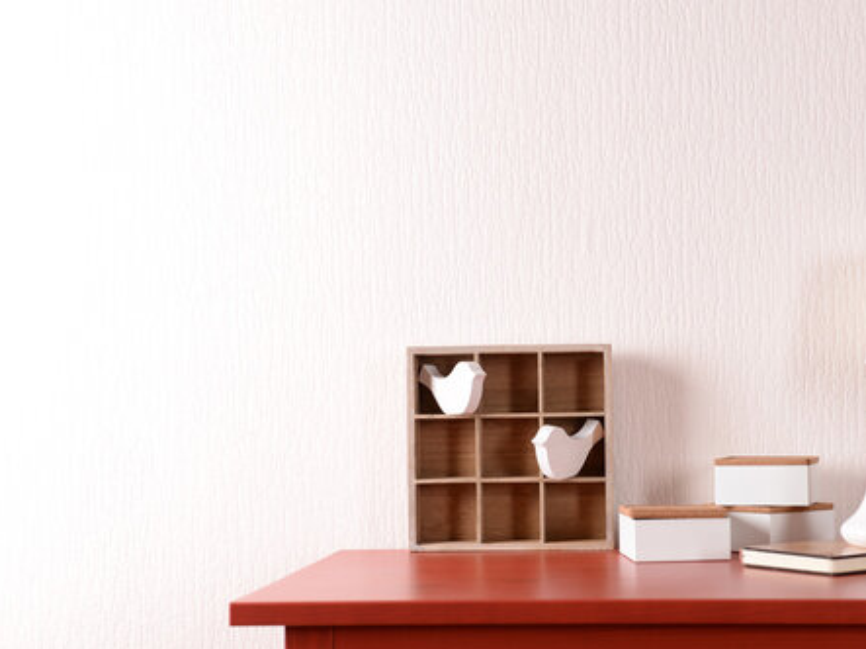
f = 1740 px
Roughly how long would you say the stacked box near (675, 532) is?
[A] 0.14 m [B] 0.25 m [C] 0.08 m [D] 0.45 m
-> A
